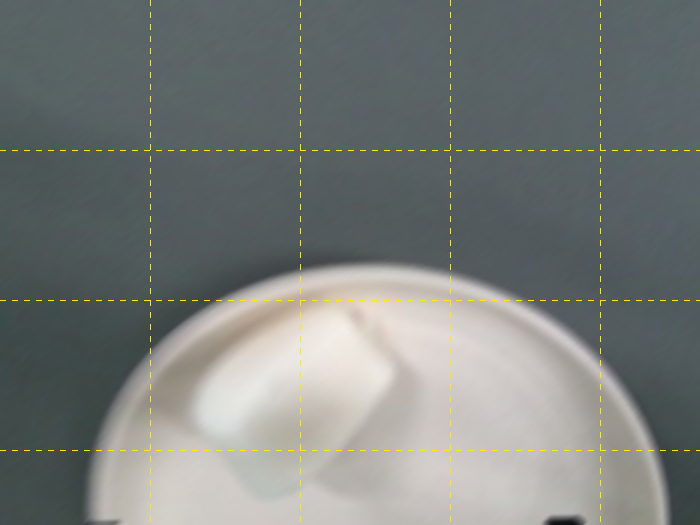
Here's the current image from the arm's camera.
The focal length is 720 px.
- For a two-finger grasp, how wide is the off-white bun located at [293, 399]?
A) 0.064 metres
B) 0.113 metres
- A)
